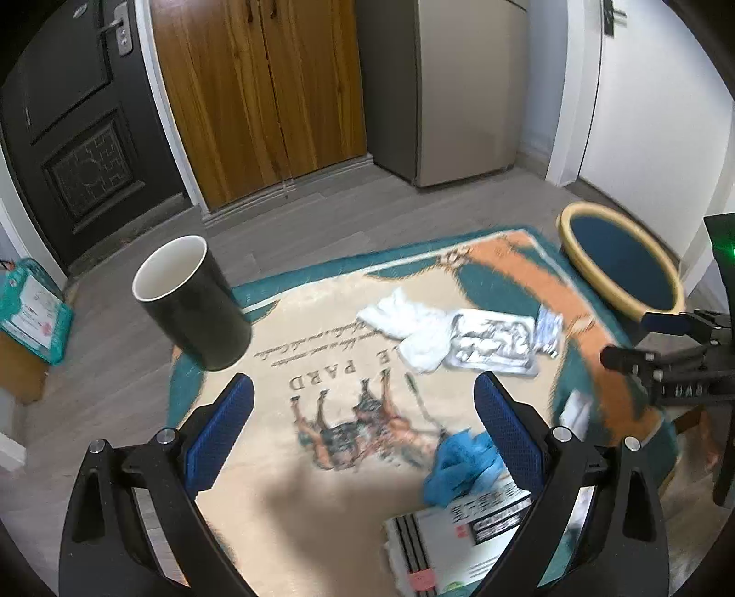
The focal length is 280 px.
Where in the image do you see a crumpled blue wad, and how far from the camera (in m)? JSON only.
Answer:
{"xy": [462, 464], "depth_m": 0.165}

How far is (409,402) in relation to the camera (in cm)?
23.1

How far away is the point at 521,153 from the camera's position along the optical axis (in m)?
1.020

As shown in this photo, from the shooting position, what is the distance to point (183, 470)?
54 mm

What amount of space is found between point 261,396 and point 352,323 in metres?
0.116

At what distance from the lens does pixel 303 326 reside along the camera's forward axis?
0.288 metres

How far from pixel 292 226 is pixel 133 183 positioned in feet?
3.024

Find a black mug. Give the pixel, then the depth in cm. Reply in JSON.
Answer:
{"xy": [191, 303], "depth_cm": 19.5}

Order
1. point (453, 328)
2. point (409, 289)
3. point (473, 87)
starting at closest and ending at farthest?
point (453, 328), point (409, 289), point (473, 87)

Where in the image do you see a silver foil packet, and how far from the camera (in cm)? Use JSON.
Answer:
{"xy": [494, 345], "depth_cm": 24.5}

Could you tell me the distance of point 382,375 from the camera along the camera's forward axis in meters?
0.249

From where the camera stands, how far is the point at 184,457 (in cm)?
5.8

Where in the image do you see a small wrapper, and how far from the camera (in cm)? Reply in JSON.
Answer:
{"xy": [549, 331], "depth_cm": 25.1}

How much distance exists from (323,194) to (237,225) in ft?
1.033

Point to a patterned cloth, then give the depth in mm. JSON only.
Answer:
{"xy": [294, 496], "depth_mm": 180}

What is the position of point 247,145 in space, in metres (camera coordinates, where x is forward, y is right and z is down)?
(0.701, -0.349, -0.466)

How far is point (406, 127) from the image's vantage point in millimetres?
757

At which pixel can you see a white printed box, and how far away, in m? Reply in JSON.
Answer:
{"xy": [464, 533], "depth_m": 0.136}

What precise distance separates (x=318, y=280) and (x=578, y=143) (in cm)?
132.2

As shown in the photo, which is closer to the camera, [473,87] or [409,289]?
[409,289]

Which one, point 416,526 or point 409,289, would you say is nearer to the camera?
point 416,526

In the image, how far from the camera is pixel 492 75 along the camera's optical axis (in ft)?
2.110

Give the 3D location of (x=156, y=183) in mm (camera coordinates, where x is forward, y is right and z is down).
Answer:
(982, -976, -553)
